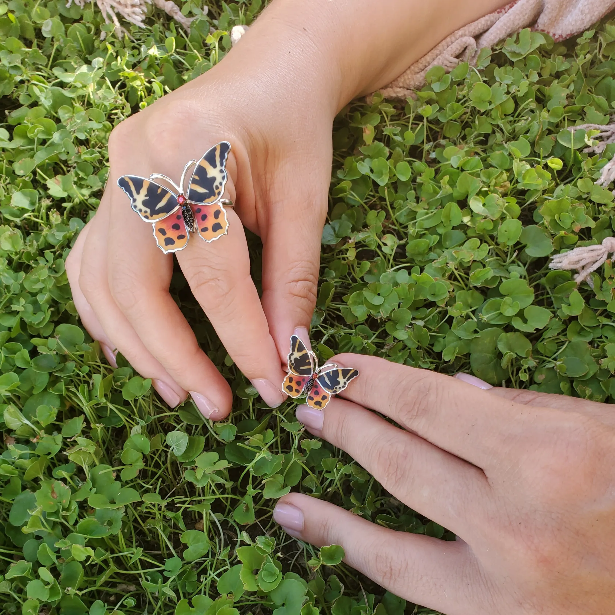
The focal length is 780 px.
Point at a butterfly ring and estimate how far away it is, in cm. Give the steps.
Location: (184, 202)
Endpoints: (142, 218), (225, 182)
Apparent size = sqrt((225 - 142)^2 + (218 - 182)^2) = 90 px
Actual size ≈ 2.7 cm
Depth = focal length * actual size / apparent size = 780 * 2.7 / 90 = 23.4 cm
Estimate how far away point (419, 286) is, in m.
0.273
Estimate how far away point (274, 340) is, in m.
0.253
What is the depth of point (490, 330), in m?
0.263
